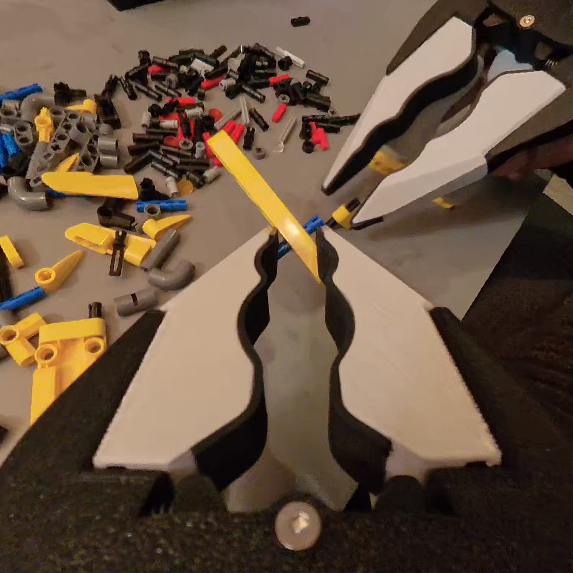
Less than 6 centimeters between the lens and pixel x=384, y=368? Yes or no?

no

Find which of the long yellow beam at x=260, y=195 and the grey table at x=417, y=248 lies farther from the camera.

The grey table, it's more distant.

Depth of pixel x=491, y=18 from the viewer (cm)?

Roughly 17.7 centimeters.

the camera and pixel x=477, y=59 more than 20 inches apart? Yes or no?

no

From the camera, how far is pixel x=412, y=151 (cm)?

I'd say 22.2 centimeters.

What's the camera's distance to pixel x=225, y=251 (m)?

I'd say 0.199 meters.

